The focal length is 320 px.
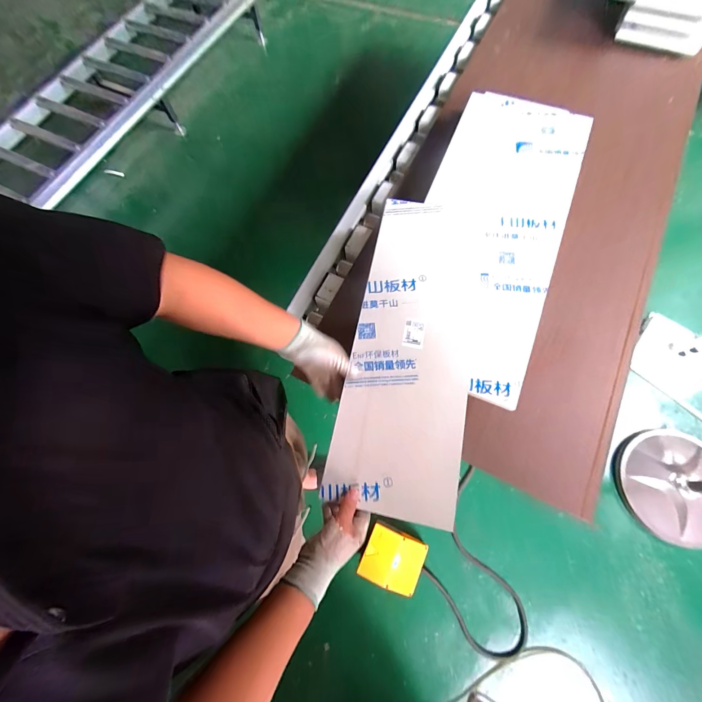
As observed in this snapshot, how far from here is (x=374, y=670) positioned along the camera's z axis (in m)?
1.120

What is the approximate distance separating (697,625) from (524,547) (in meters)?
0.589

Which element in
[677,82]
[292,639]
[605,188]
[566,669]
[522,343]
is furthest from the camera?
[566,669]

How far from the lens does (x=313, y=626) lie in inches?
48.12

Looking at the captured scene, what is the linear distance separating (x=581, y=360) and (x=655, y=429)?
40.93 inches

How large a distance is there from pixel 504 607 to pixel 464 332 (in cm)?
114.4

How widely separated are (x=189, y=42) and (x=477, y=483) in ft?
8.898

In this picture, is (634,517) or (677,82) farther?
(634,517)

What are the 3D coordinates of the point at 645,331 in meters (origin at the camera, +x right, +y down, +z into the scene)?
(1.363, -0.093, 1.480)

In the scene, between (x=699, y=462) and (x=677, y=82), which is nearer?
(x=677, y=82)

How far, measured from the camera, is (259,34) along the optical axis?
80.63 inches

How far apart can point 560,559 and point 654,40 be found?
1769mm

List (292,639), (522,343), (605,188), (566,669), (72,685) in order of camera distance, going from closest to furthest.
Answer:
(72,685) → (292,639) → (522,343) → (605,188) → (566,669)

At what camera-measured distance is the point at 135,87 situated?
1834 mm

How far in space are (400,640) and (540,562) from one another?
610 millimetres

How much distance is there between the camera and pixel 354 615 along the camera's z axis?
1230 millimetres

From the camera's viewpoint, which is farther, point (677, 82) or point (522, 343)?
point (677, 82)

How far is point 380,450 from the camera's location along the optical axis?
56.8 centimetres

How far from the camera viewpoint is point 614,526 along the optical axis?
1.219m

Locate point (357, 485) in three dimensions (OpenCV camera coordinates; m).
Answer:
(0.011, 0.227, 0.542)

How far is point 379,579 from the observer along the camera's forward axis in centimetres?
113.8

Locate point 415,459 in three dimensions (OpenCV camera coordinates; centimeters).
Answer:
(11.1, 18.8, 55.6)

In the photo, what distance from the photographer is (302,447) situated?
64.4cm
